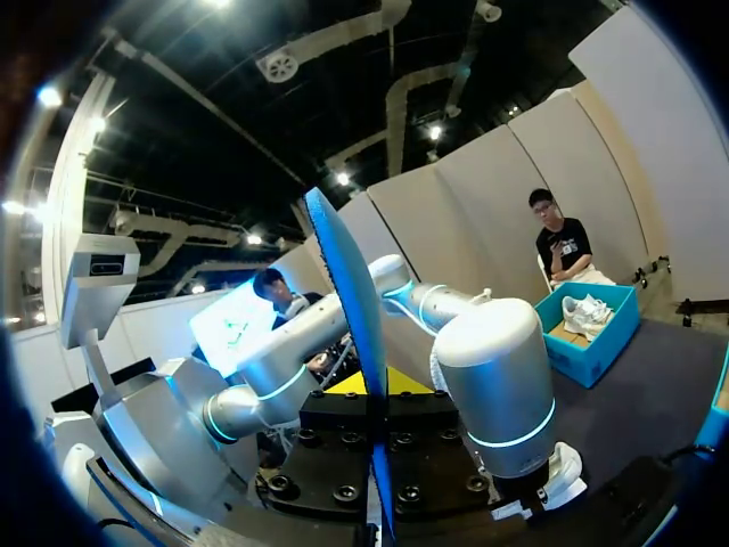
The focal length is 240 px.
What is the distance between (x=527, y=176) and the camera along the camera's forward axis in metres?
1.637

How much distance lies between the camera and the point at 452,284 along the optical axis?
1.803m

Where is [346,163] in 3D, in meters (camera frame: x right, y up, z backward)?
(-0.807, 2.830, -5.290)

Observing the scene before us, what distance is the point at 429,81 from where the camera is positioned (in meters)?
3.547

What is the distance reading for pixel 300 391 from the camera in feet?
1.268

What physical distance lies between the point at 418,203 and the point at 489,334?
177.6 cm

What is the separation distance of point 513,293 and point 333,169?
484.0cm

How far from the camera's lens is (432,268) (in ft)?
5.821

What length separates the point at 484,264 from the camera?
188.7cm

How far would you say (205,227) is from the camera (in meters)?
4.386

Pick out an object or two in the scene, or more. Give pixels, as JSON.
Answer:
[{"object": "black screw-studded mounting plate", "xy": [342, 463]}]

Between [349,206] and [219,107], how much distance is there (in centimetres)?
305.9

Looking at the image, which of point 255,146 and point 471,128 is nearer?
point 255,146

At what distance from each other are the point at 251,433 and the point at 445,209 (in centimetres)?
191.2

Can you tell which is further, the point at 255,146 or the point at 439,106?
the point at 439,106

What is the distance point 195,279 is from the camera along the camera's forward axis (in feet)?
14.118

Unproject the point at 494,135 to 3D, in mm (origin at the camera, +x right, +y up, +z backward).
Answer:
(1002, 1269, -1640)

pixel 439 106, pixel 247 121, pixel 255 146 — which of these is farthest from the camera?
pixel 439 106
